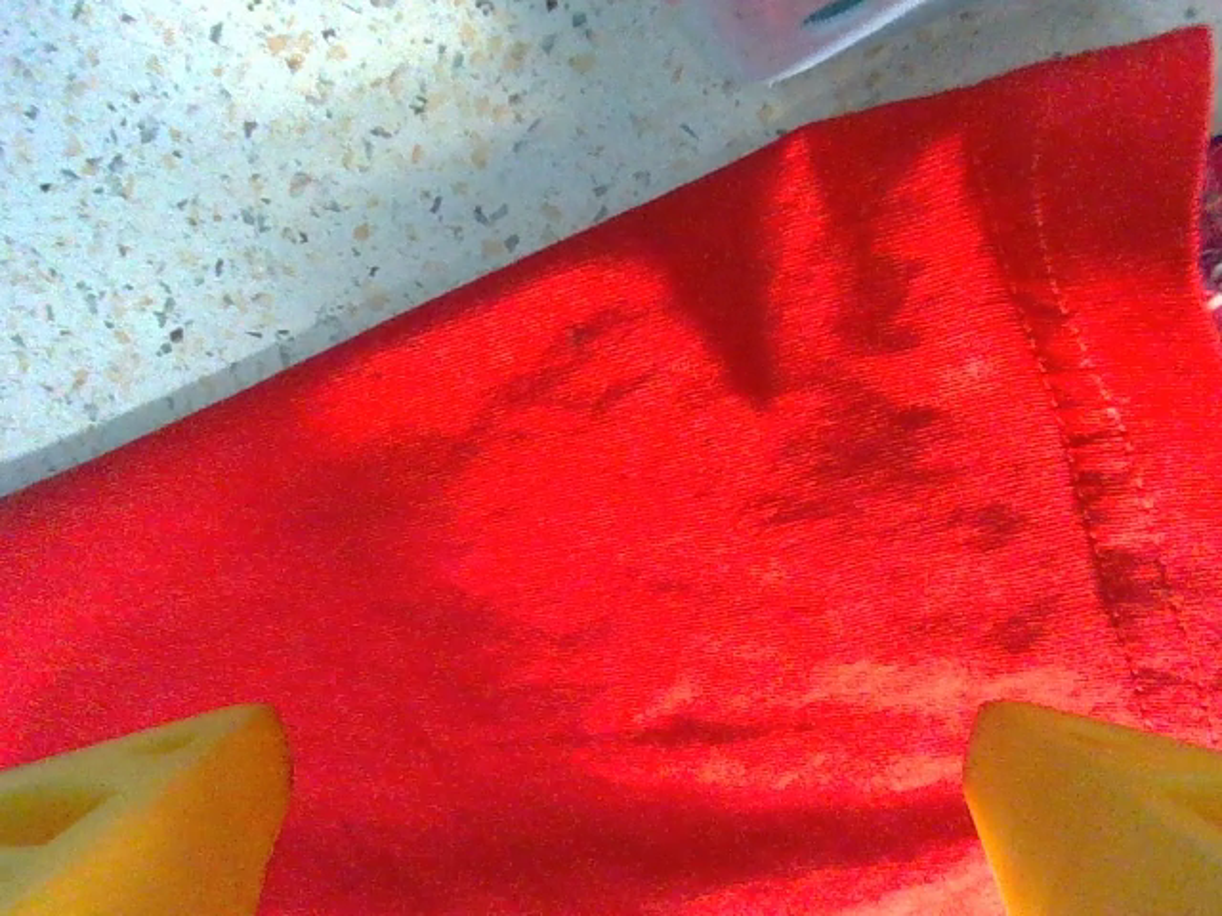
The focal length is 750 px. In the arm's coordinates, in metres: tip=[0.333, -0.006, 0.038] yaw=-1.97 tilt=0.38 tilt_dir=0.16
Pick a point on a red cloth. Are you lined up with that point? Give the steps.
Red cloth: at (625, 573)
Going straight down, the gripper lands at: (657, 663)
Error right in the picture ≈ -0.004 m
Error up in the picture ≈ 0.015 m
Picture right, in the arm's axes = (cos(yaw), sin(yaw)) = (cos(-1.97), sin(-1.97)) = (-0.389, -0.921)
Picture up, in the arm's axes = (-sin(yaw), cos(yaw)) = (0.921, -0.389)
Move = error right × picture right + error up × picture up = -0.004 × (-0.389, -0.921) + 0.015 × (0.921, -0.389) = (0.015, -0.002) m
New position = tip + move = (0.333, -0.006) + (0.015, -0.002) = (0.348, -0.008) m
Length of the move = √(0.015² + (-0.002)²) = 0.015 m
Lined up (within 0.02 m)? 0.015 < 0.02, so yes
